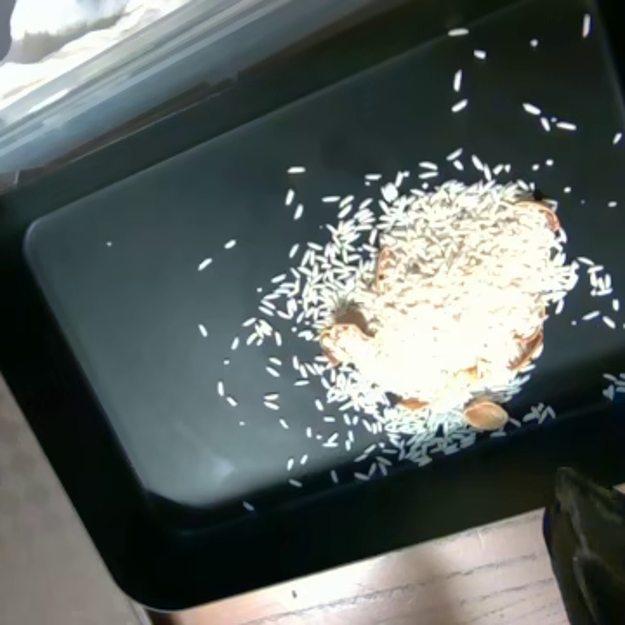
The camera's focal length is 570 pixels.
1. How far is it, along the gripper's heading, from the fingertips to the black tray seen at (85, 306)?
159 millimetres
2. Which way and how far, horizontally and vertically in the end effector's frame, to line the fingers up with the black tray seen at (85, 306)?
left: 79 millimetres and down: 33 millimetres
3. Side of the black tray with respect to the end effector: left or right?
left
